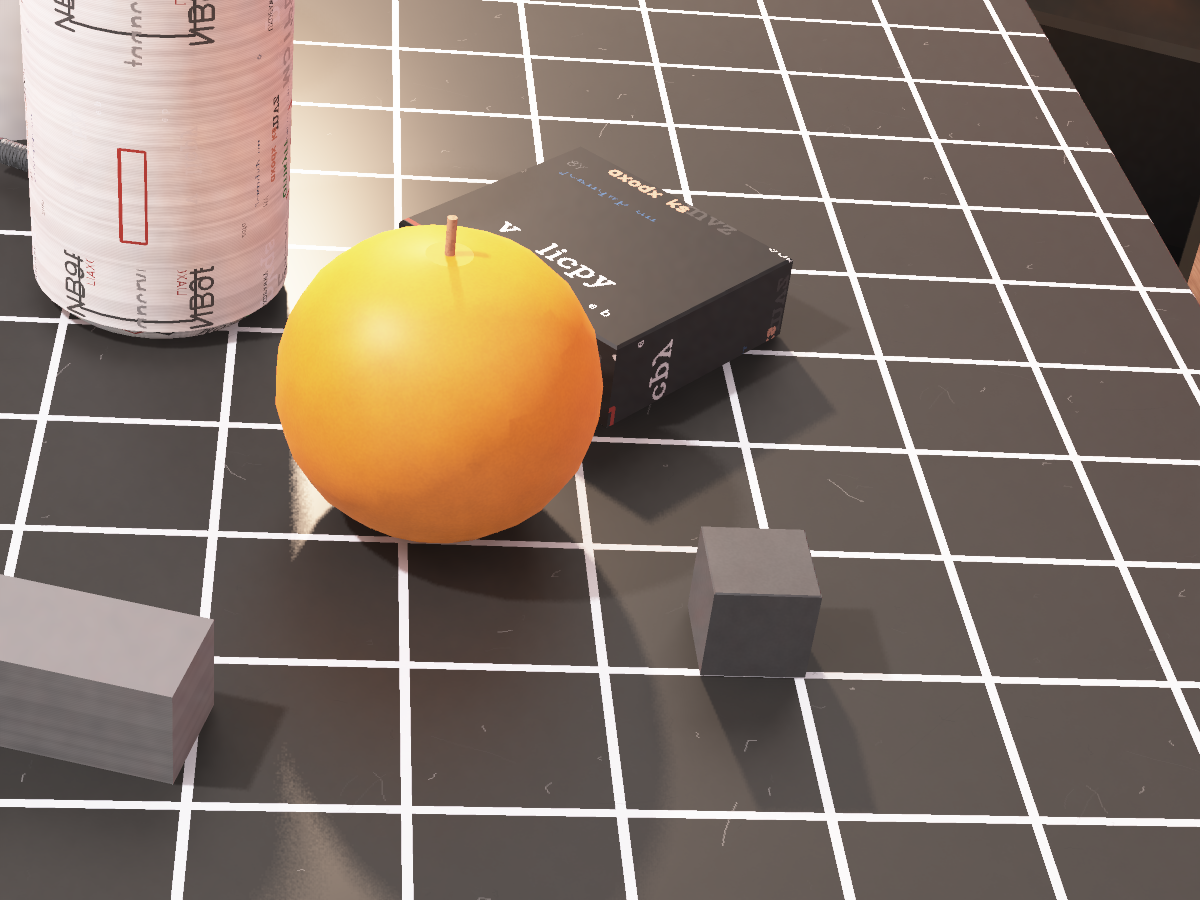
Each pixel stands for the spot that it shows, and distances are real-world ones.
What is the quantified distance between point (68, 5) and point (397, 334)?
13.4cm

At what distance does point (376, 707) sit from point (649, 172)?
28.3cm

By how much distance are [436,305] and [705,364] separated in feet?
0.45

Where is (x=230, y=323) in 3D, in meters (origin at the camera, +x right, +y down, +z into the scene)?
(-0.106, -0.036, 0.622)

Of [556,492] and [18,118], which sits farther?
[18,118]

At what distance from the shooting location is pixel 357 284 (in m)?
0.52

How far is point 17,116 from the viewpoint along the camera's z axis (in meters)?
0.70

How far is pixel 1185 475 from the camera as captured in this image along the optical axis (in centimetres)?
61.9

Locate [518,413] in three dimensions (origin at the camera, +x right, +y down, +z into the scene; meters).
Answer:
(-0.019, -0.009, 0.515)

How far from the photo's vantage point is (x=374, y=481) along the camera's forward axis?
518 mm

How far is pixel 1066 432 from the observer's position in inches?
24.82

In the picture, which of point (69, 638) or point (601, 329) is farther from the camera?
point (601, 329)

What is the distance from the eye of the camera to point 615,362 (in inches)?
23.36

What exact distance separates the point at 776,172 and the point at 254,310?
205 millimetres

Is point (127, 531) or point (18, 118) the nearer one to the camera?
point (127, 531)

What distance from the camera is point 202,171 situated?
586 millimetres

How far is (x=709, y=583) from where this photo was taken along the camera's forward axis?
1.700 ft

